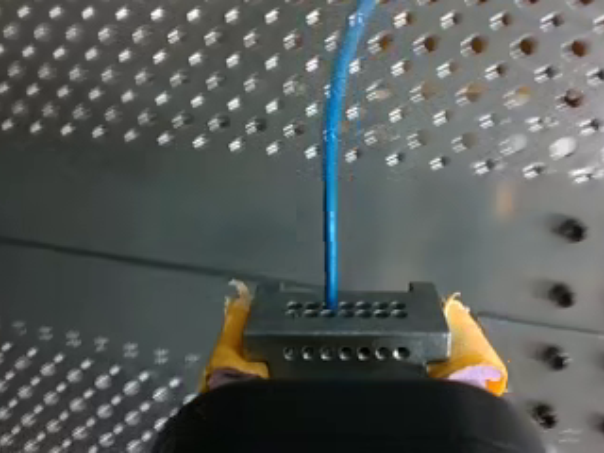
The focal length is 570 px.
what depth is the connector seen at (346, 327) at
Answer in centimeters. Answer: Close to 11.3 centimeters.
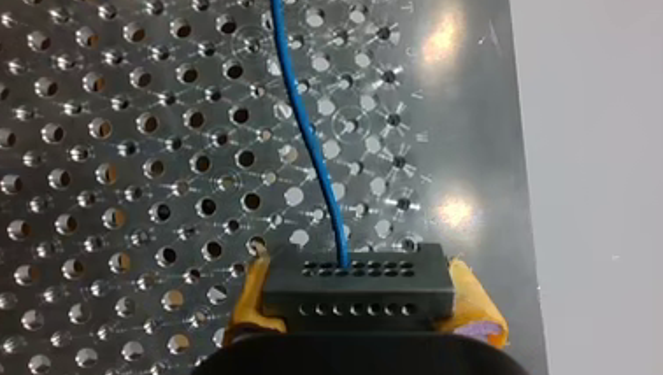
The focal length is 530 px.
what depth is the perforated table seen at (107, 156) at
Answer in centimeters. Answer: Close to 23.8 centimeters.
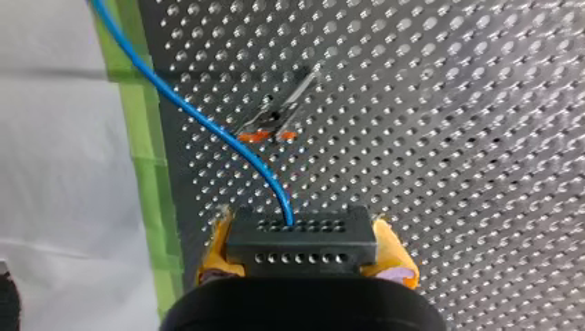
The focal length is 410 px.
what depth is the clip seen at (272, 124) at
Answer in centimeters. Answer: Close to 25.3 centimeters.
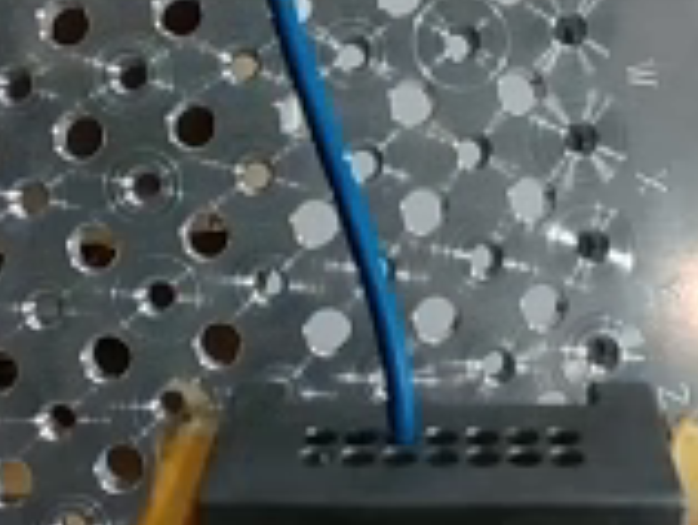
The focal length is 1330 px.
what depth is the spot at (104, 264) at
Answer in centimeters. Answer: Close to 24.4 centimeters.
